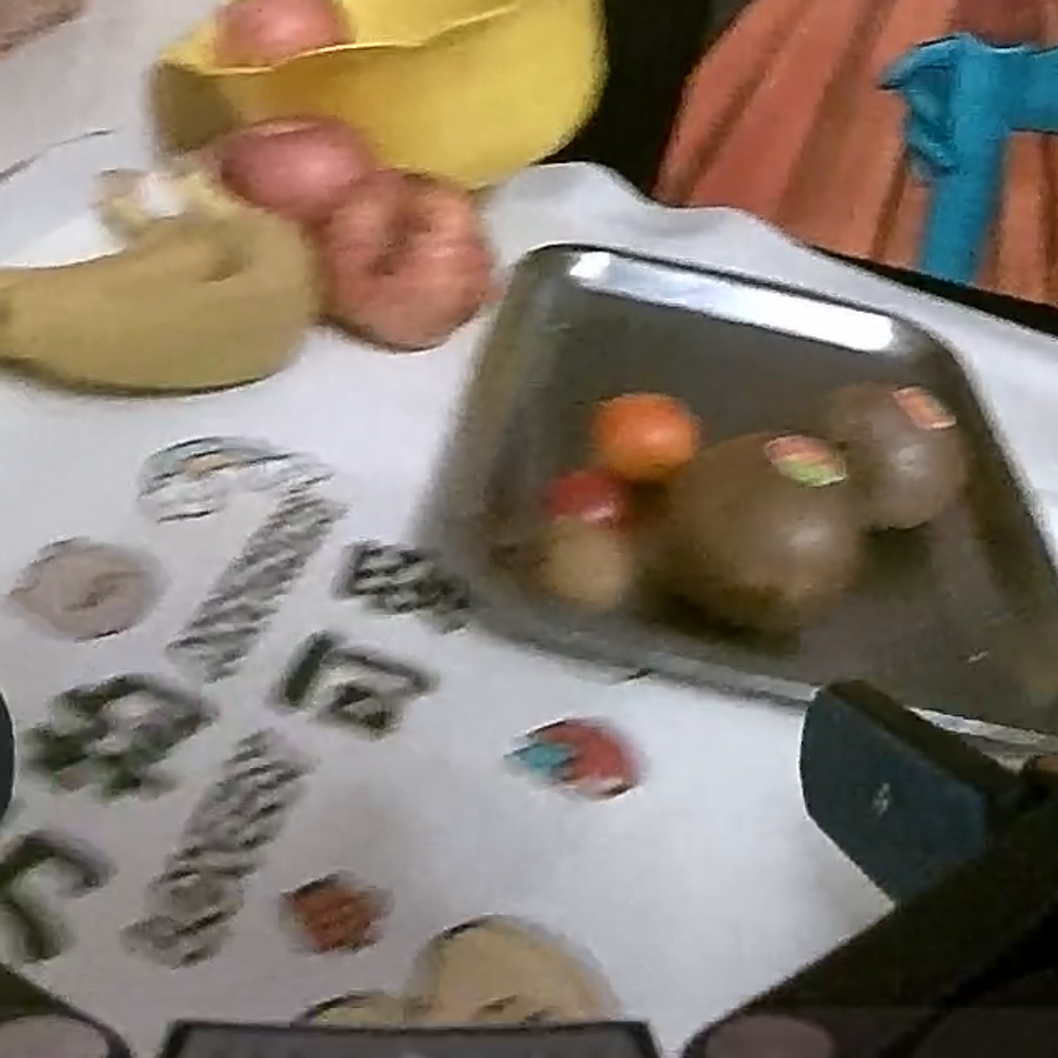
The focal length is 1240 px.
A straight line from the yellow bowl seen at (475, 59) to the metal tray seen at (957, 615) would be 28.3 centimeters long.
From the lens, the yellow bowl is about 48.8 centimeters away.
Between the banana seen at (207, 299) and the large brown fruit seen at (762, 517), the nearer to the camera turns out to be the large brown fruit.
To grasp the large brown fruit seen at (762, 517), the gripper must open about 5.4 centimeters.
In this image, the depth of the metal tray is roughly 35.6 centimeters.
